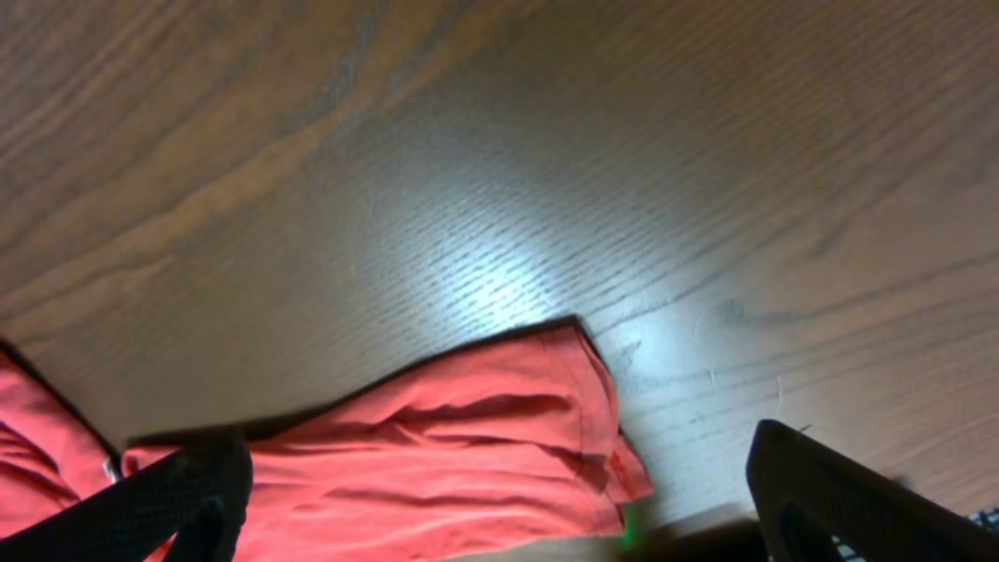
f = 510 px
The distance from the camera to the red fabric seen at (473, 461) is thirty-three centimetres.
To center on the red fabric seen at (473, 461), the arm must translate left.
